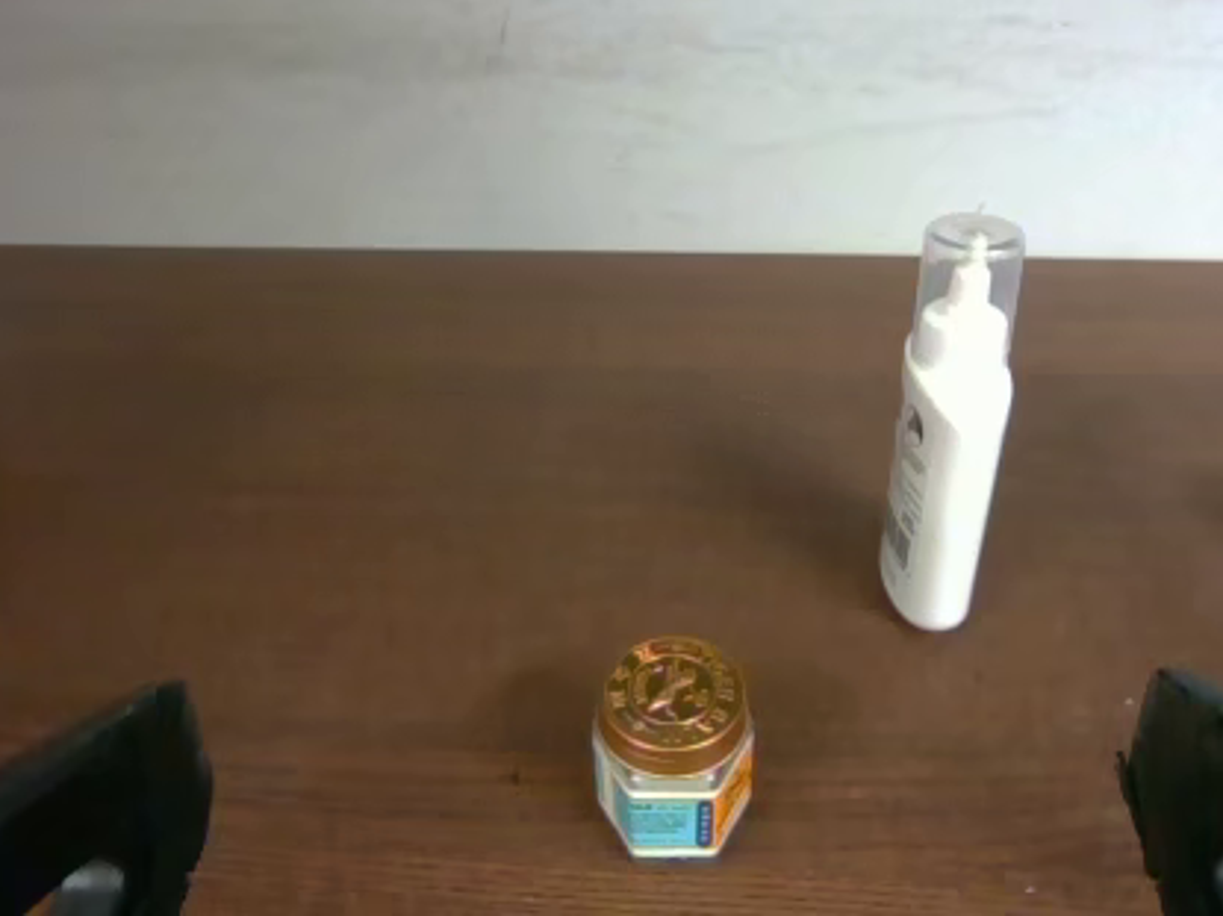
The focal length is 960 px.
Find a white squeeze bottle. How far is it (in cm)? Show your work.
Position in the image: (959, 390)
Edge pixels: (899, 426), (1001, 438)
Apparent span = √((1001 - 899)² + (438 - 426)²) = 103 px
Physical span ≈ 3.2 cm
Depth = focal length · physical span / apparent span = 960 · 3.2 / 103 = 29.8 cm
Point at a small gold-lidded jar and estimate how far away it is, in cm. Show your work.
Position in the image: (670, 737)
Edge pixels: (673, 637), (673, 855)
Apparent span = 855 - 637 = 218 px
Physical span ≈ 5.9 cm
Depth = focal length · physical span / apparent span = 960 · 5.9 / 218 = 26.0 cm
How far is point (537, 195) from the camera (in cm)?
62.7
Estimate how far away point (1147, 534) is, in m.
0.39
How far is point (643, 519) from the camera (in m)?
0.40
